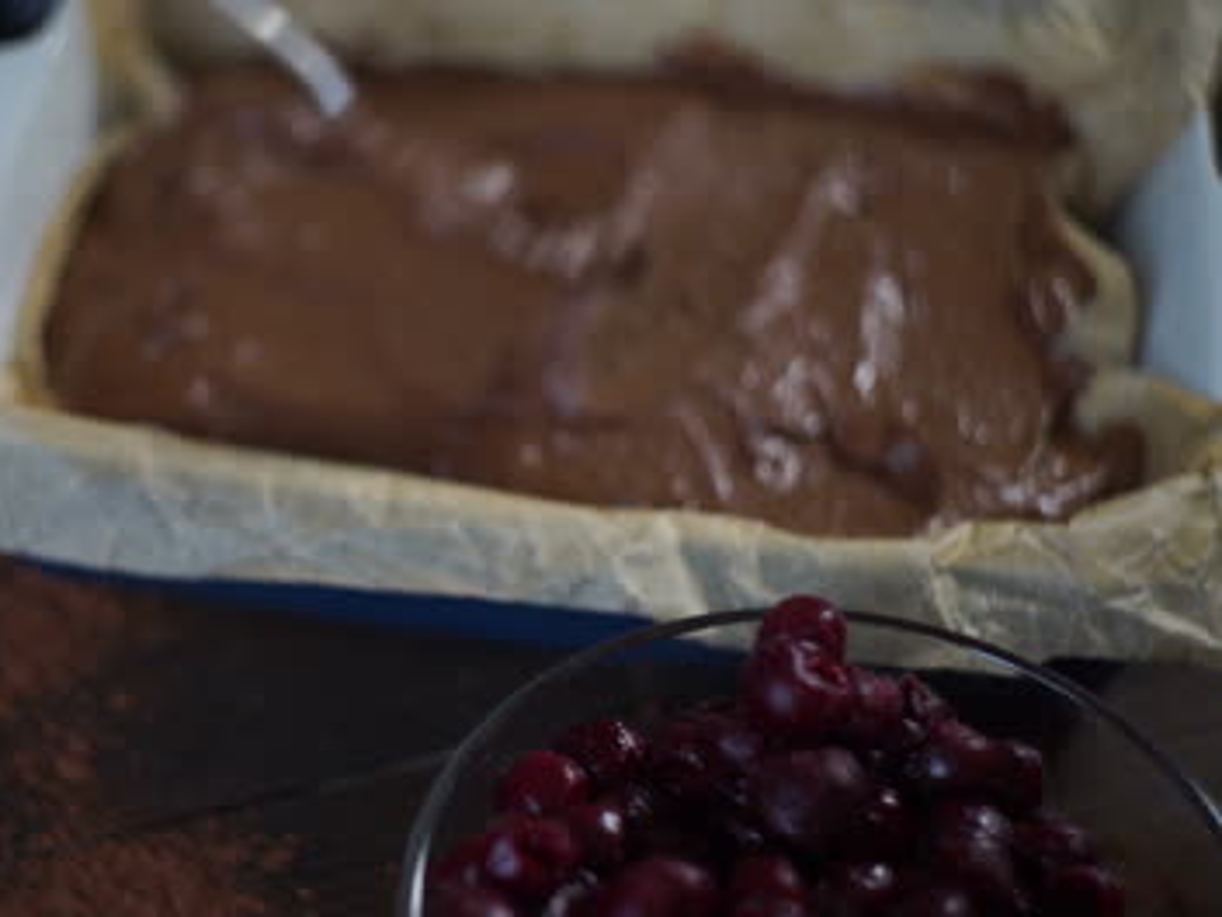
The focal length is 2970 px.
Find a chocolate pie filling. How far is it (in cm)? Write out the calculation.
Pixel: (598, 300)
Edge pixels: (78, 248), (1057, 331)
Size in the image = √((1057 - 78)² + (331 - 248)²) = 983 px
True size ≈ 20.8 cm
Depth = focal length · true size / size in the image = 2970 · 20.8 / 983 = 62.8 cm
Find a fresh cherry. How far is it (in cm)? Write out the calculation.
Pixel: (810, 797)
Edge pixels: (755, 811), (869, 783)
Size in the image = √((869 - 755)² + (811 - 783)²) = 117 px
True size ≈ 1.9 cm
Depth = focal length · true size / size in the image = 2970 · 1.9 / 117 = 48.2 cm
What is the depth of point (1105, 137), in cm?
65.8
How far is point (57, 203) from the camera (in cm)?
65.7
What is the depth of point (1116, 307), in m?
0.625
